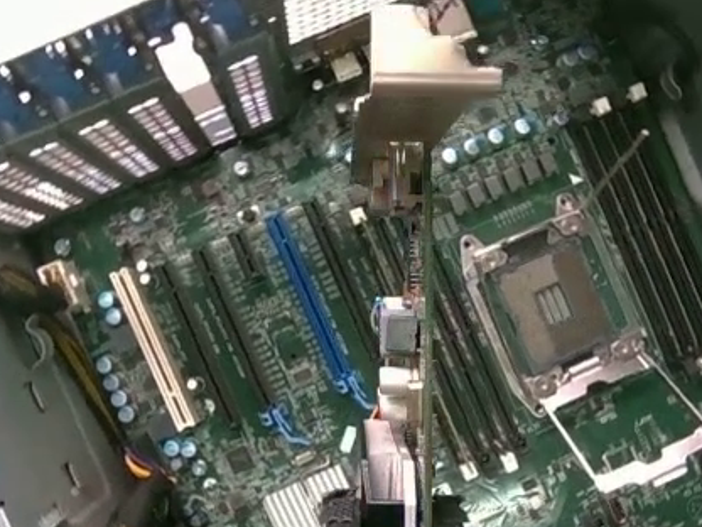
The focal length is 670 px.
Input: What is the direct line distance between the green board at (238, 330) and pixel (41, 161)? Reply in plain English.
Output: Looks like 12.1 centimetres.
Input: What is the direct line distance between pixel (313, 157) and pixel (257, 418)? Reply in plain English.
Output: Looks like 13.8 centimetres.
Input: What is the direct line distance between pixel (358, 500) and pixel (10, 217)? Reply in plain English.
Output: Looks like 24.2 centimetres.
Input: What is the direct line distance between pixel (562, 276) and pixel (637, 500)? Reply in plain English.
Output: Looks like 12.6 centimetres.
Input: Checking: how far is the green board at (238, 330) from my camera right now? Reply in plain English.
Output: That's 33.5 centimetres.
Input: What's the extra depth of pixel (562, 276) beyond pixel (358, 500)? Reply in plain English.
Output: Pixel (562, 276) is 20.6 centimetres farther back.
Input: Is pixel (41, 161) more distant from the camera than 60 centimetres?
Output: No.
